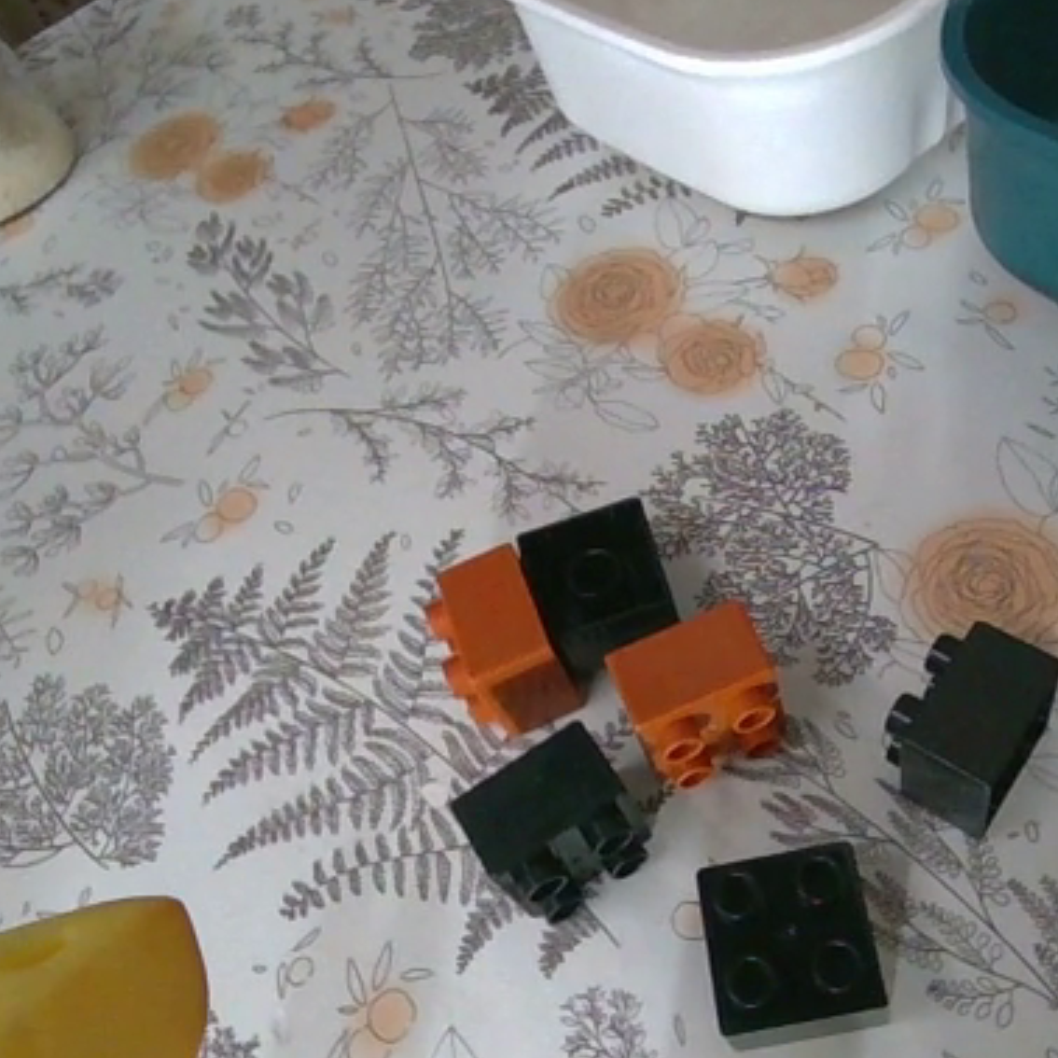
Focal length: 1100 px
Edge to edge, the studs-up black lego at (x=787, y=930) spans 30 mm.
